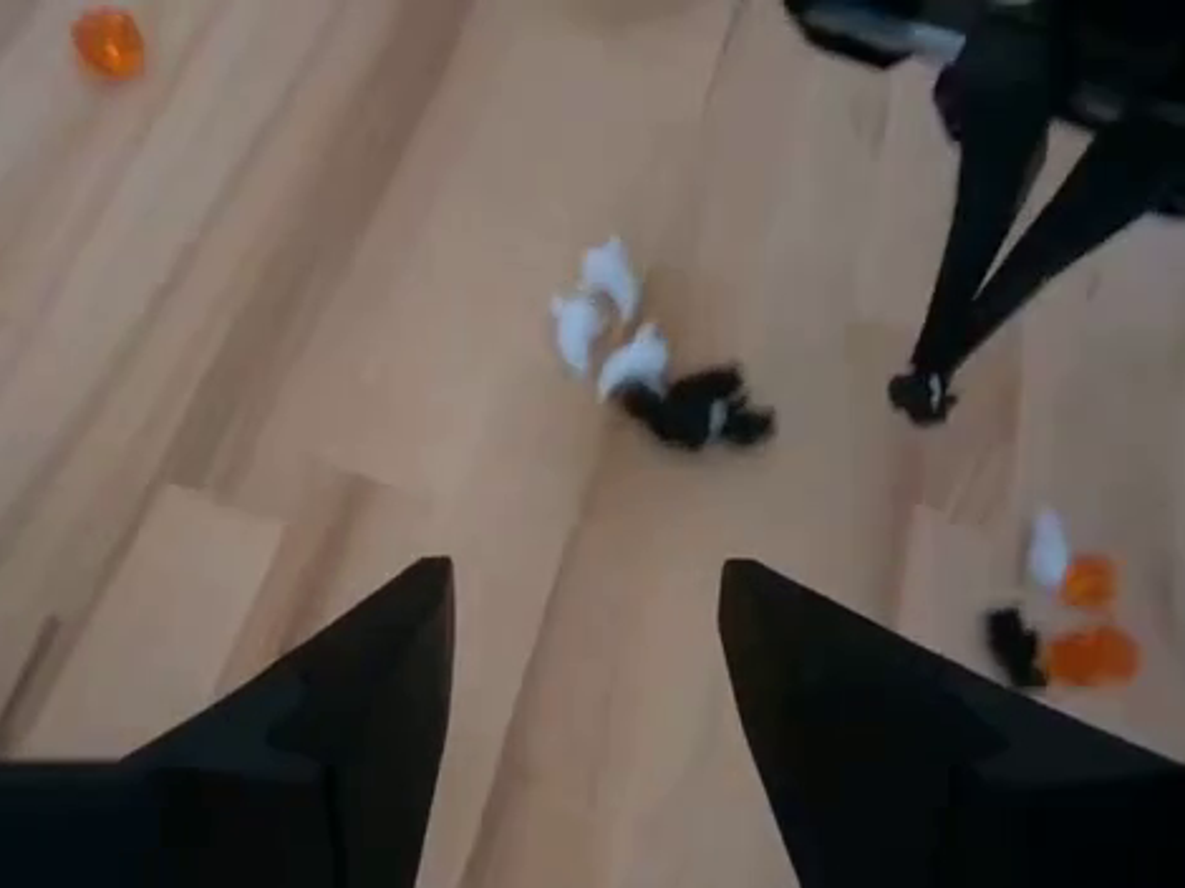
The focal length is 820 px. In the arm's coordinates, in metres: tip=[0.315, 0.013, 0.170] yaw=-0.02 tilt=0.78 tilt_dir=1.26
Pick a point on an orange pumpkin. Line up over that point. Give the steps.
Orange pumpkin: pixel (109, 41)
Going straight down, the gripper lands at: (416, 719)
Error right in the image ≈ -0.129 m
Error up in the image ≈ 0.233 m
Image right, in the arm's axes = (cos(yaw), sin(yaw)) = (cos(-0.02), sin(-0.02)) = (1.000, -0.020)
Image up, in the arm's axes = (-sin(yaw), cos(yaw)) = (0.020, 1.000)
Move = error right * image right + error up * image up = -0.129 * (1.000, -0.020) + 0.233 * (0.020, 1.000) = (-0.124, 0.236) m
New position = tip + move = (0.315, 0.013) + (-0.124, 0.236) = (0.191, 0.249) m
Length of the move = sqrt((-0.124)^2 + 0.236^2) = 0.267 m
Lined up to begin with (within 0.02 m)? 0.267 >= 0.02, so no
